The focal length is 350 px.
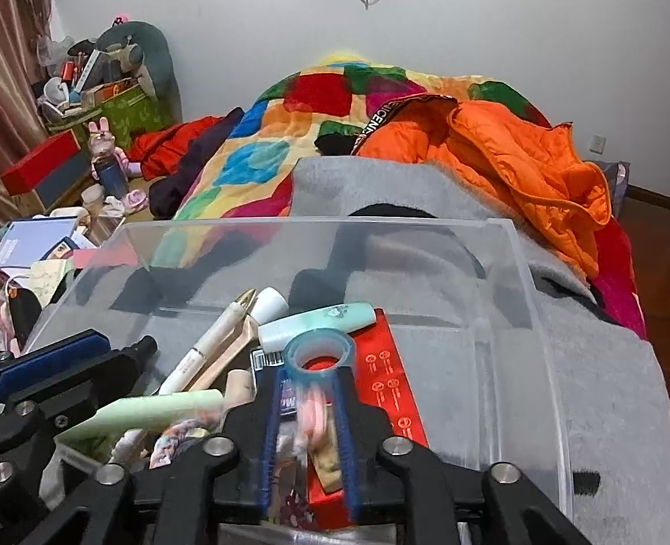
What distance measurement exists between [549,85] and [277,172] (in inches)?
58.39

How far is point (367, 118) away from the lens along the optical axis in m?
0.698

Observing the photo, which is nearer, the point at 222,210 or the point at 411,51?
the point at 222,210

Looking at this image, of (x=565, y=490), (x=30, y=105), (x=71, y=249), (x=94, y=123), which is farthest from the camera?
(x=30, y=105)

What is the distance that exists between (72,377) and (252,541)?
0.375 ft

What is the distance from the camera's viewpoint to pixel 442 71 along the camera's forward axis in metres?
1.376

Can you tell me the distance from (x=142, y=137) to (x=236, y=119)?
0.436 m

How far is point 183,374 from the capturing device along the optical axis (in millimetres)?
180

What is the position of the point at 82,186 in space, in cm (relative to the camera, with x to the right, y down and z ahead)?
(-88.7, -32.2, 100.0)

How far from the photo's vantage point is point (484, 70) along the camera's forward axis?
4.322 feet

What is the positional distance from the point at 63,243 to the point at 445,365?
0.862 m

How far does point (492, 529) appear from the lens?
5.4 cm

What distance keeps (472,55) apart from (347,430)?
168.8cm

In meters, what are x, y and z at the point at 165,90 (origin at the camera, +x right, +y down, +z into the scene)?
(-0.849, -0.957, 1.507)

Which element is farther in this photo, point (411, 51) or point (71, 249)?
point (411, 51)

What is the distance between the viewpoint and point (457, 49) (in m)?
1.281

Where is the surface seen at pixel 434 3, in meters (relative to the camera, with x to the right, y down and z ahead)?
(0.450, -1.144, 1.143)

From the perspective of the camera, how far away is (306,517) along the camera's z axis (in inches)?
4.69

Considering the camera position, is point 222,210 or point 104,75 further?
point 104,75

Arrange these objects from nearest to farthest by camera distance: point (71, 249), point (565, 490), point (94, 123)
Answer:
point (565, 490)
point (71, 249)
point (94, 123)

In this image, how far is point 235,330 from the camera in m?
0.204

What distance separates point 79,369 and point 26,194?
1178mm

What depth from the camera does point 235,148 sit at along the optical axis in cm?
67.1
